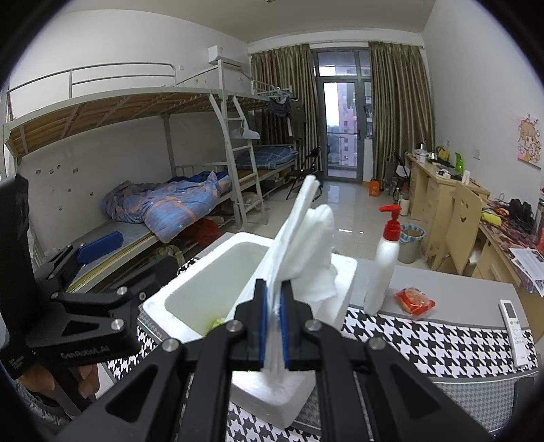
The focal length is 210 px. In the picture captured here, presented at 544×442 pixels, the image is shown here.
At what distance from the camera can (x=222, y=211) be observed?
98.13 inches

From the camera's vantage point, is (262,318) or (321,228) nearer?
(262,318)

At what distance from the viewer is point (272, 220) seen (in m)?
2.466

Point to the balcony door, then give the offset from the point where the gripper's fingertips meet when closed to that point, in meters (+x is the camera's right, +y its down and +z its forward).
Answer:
(340, 126), offset (1.250, -1.972, 3.214)

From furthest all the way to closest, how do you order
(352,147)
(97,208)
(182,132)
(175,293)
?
(352,147) > (182,132) > (97,208) > (175,293)

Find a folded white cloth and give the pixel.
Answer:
[299,238]

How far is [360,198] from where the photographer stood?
2.971m

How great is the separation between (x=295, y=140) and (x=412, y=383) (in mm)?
3825

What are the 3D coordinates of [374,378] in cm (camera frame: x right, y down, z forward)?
(3.4, 4.8, 5.0)

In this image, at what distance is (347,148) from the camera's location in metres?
3.479

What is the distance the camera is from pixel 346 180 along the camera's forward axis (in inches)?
146.96

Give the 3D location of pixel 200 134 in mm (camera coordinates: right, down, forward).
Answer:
(-1062, -1429, 2717)

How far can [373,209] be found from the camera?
2.577 metres

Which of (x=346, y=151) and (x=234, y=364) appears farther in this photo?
(x=346, y=151)

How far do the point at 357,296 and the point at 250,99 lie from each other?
2.612 meters

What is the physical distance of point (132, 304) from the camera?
0.295 ft

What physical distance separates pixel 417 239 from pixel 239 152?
299.0cm

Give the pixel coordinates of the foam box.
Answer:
(211, 282)

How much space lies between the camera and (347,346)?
6.8cm

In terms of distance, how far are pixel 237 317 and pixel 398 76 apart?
13.053 ft
